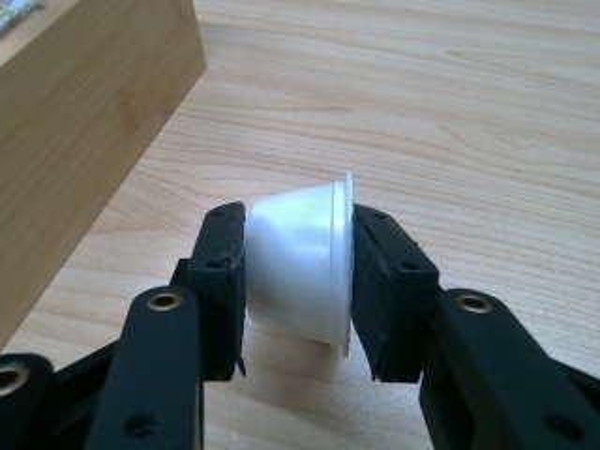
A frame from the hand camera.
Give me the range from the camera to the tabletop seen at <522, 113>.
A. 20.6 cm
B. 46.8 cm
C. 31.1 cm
A.
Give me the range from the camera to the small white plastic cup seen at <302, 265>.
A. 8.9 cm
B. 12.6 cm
A.
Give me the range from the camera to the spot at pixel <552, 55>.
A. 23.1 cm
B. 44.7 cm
A.
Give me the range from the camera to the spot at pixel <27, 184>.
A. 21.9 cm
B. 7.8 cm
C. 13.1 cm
C.
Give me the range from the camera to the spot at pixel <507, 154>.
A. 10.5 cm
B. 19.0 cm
B.
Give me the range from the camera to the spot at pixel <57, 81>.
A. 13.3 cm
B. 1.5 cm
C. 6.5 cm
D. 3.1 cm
A.
